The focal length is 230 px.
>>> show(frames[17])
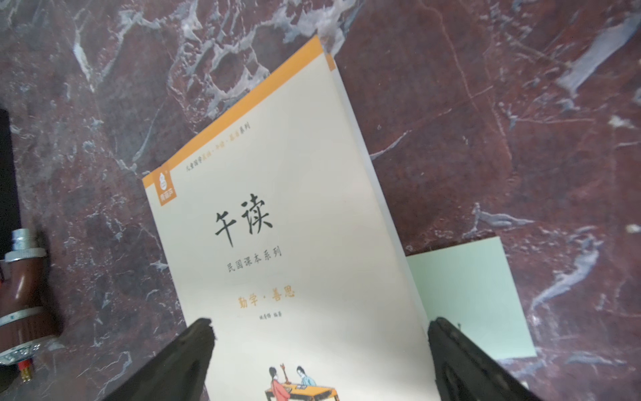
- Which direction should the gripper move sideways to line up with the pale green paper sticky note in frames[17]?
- Right
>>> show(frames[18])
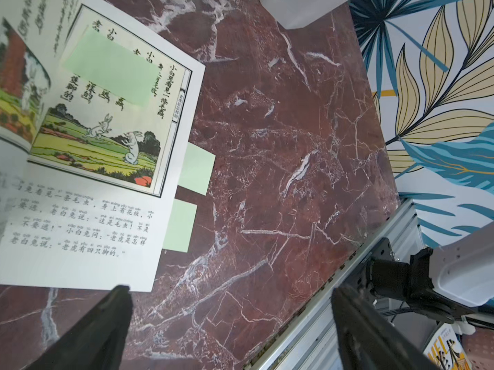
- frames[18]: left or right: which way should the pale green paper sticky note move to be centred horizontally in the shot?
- Right
